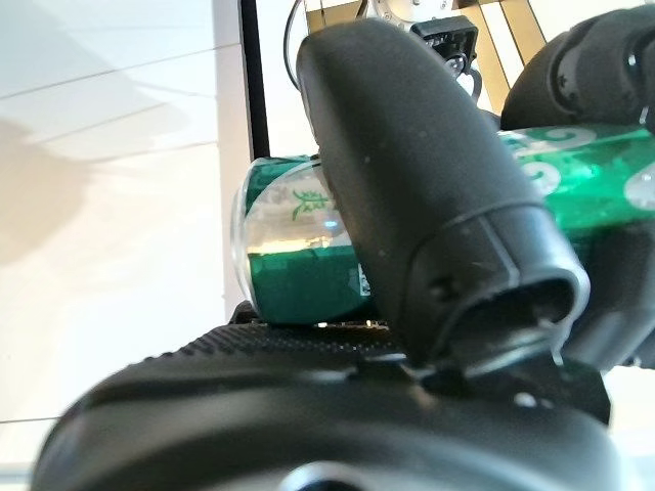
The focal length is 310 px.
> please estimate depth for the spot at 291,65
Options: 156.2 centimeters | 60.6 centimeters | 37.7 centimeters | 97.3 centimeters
37.7 centimeters
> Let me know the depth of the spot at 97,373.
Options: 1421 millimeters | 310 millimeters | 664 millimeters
310 millimeters
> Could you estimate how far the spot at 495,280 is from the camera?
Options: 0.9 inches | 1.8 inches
1.8 inches
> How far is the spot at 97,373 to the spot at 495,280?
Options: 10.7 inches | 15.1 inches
15.1 inches
